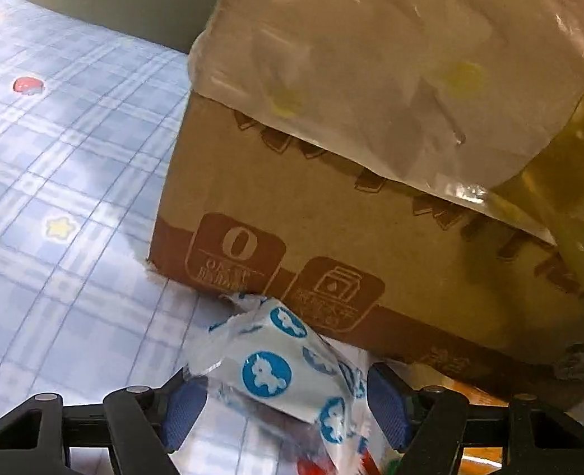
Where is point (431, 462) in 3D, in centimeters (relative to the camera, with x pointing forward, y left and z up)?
(6.6, -2.6, -4.1)

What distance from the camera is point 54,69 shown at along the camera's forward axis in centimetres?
27.4

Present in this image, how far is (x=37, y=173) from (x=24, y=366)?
4.50 inches

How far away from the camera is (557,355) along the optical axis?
188mm

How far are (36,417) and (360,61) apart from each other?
0.123m

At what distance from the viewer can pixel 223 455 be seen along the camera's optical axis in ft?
0.470

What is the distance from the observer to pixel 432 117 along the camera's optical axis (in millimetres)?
116

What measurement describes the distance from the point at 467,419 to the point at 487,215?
0.078 m

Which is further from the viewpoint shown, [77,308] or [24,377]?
[77,308]

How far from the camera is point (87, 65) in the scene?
294 millimetres

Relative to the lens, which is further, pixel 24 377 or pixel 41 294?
pixel 41 294

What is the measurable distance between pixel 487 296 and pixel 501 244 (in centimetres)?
3.0

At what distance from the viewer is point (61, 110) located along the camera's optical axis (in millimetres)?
243

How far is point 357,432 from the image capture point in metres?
0.156

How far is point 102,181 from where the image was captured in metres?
0.215

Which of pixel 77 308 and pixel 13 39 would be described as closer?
pixel 77 308

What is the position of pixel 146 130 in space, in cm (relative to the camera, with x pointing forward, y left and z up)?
(26.1, 9.6, 7.2)

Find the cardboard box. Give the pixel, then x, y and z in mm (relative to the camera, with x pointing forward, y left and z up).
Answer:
[407,171], at (128, -36, 21)
